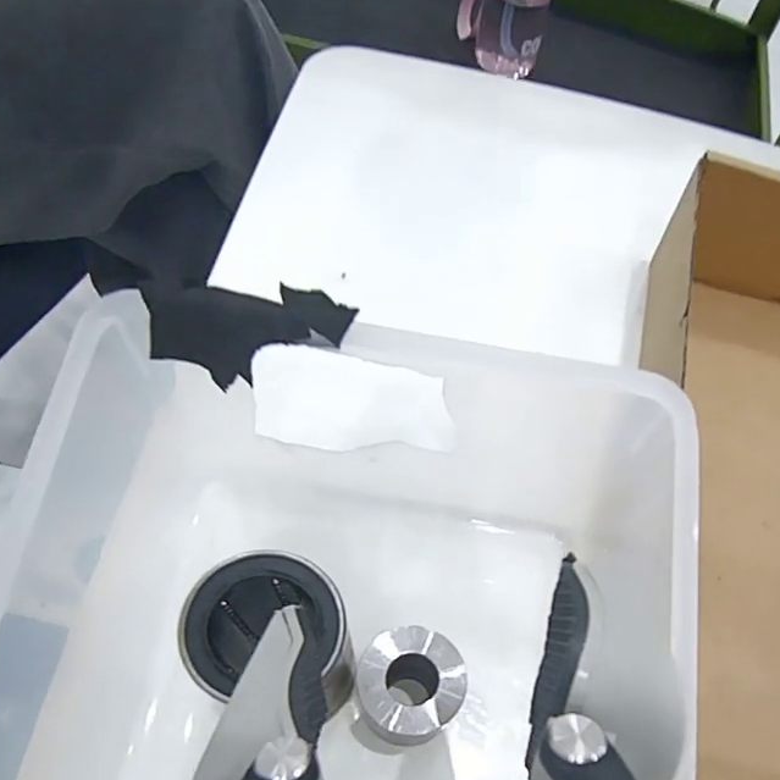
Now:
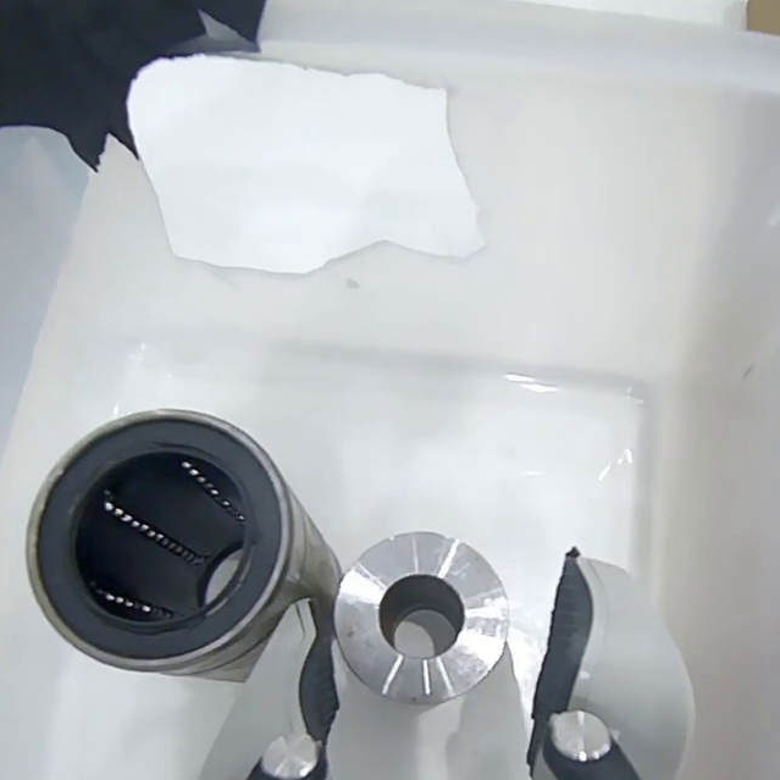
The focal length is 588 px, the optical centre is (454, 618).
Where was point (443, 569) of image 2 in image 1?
[425, 649]
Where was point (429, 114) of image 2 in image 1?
[433, 388]
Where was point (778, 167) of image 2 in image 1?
[632, 426]
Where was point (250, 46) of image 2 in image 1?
[335, 346]
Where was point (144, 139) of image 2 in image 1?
[257, 379]
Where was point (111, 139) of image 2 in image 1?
[239, 377]
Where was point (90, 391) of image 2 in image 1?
[173, 511]
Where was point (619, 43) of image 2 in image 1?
[541, 365]
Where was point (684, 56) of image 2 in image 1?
[576, 373]
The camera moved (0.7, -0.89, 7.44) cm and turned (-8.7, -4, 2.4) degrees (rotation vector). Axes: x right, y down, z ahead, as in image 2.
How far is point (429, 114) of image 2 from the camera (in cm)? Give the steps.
In image 1: (433, 388)
Lens distortion: too large to triangulate
Estimated depth: about 11.0 cm
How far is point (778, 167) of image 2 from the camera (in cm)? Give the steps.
In image 1: (632, 426)
Lens distortion: too large to triangulate
Estimated depth: about 10.9 cm
